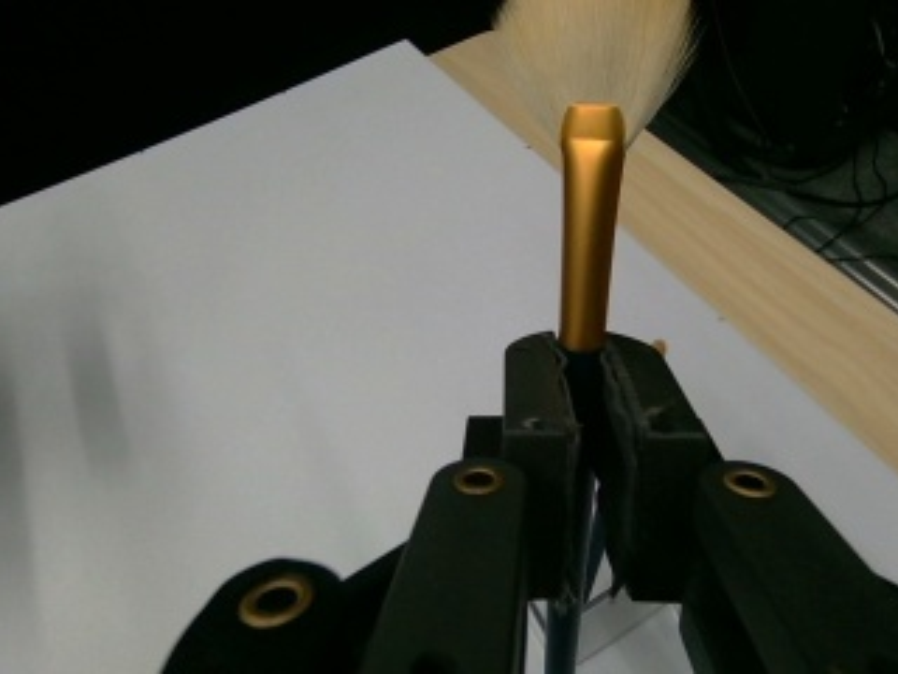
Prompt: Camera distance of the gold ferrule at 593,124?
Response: 84 mm.

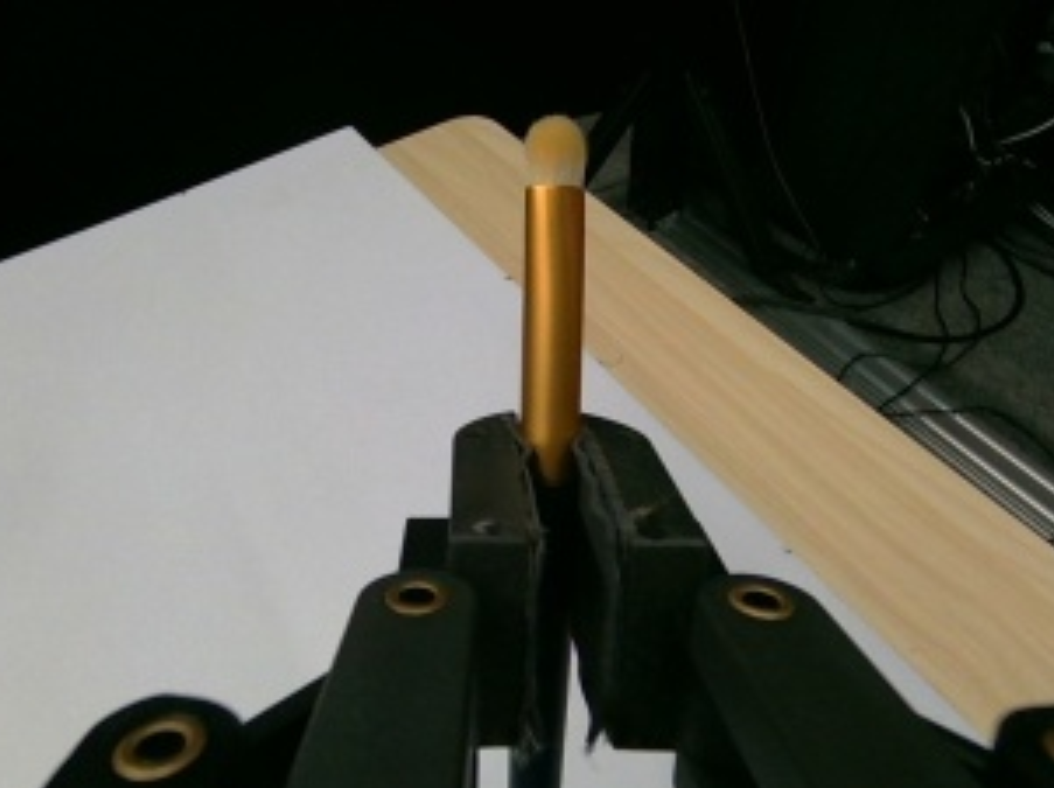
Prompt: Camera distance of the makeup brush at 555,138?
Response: 92 mm.

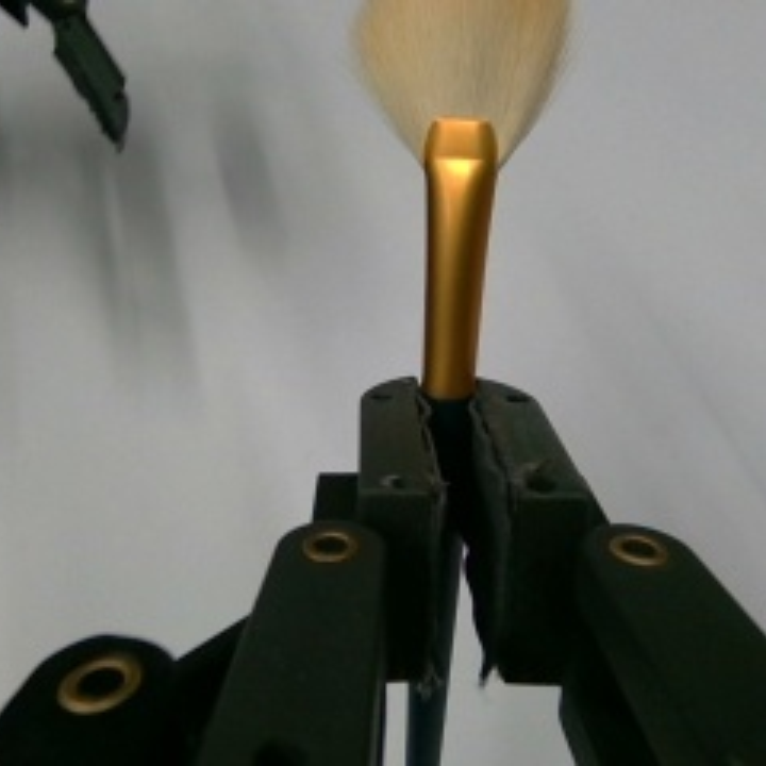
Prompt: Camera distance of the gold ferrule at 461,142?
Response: 84 mm.

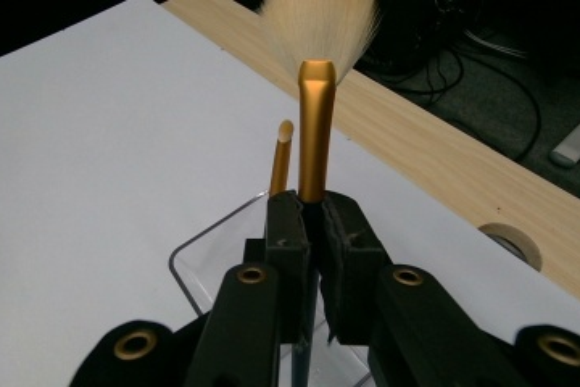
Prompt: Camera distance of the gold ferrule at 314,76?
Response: 85 mm.

